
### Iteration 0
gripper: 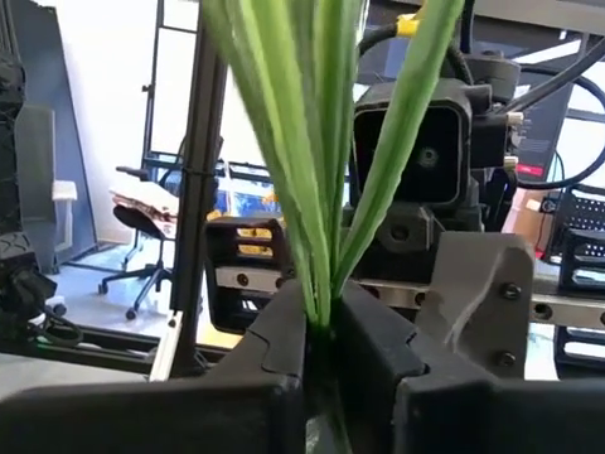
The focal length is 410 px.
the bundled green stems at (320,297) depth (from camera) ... 0.09 metres.

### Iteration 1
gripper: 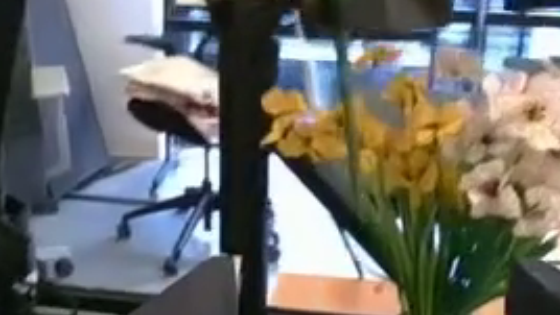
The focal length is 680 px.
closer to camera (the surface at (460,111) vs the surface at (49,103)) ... The surface at (460,111).
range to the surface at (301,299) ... 0.72 metres.
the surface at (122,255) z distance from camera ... 2.65 metres.
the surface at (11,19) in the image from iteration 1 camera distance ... 0.59 metres.

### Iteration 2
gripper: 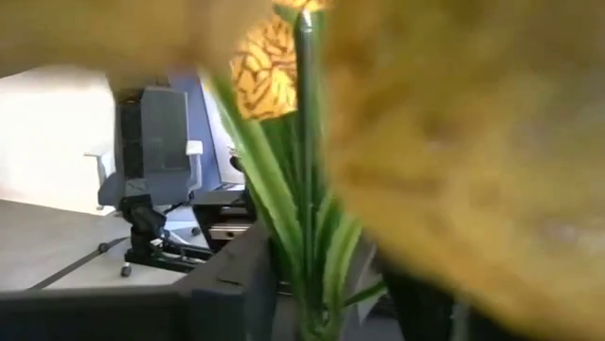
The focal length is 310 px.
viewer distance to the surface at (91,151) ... 1.85 metres.

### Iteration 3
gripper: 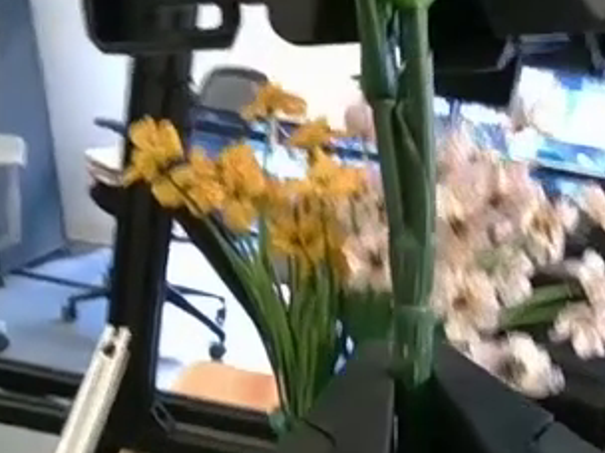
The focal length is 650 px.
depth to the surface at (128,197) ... 0.50 metres.

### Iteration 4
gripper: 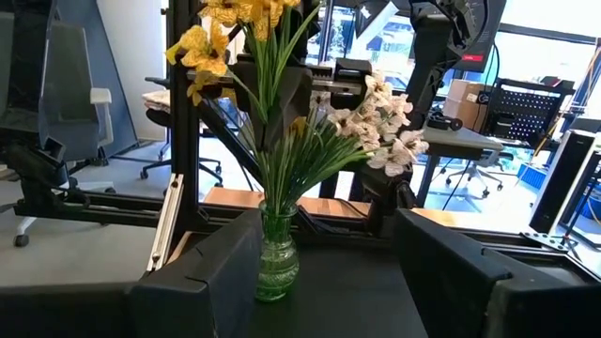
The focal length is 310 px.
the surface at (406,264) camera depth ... 0.09 metres.

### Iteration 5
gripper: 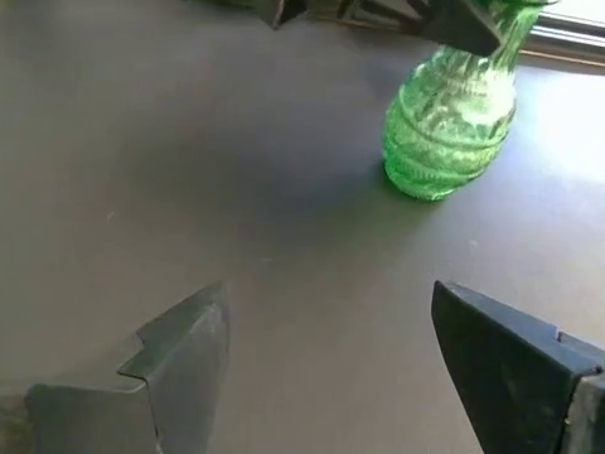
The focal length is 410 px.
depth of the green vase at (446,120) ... 0.23 metres.
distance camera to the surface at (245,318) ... 0.20 metres.
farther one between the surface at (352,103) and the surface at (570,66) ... The surface at (570,66).
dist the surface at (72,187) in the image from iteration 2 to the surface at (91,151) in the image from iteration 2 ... 1.10 metres.
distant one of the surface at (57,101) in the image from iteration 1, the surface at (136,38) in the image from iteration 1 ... The surface at (136,38) in the image from iteration 1.
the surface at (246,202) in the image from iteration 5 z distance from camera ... 0.25 metres.
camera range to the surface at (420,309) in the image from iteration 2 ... 0.07 metres.
